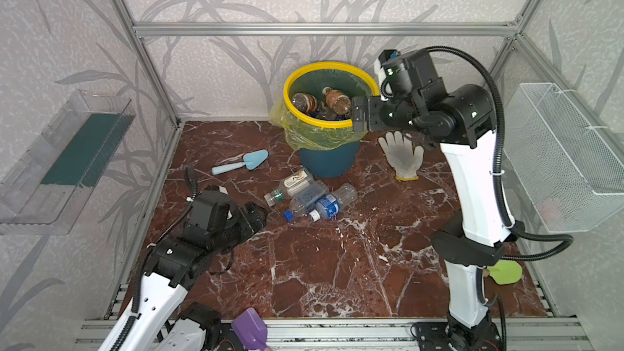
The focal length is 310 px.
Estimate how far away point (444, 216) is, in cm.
97.3
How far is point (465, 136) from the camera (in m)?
0.412
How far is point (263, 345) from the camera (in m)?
0.743
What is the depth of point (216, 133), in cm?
120.6
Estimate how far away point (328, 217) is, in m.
0.938
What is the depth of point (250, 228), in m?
0.655
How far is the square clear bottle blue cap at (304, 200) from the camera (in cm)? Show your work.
Endpoints: (284, 218), (323, 183)
Real size ≈ 16.5 cm
Apparent size = √((323 - 284)² + (218 - 183)²) = 52 px
Depth = focal length · real size / apparent size = 310 · 16.5 / 52 = 98.4 cm
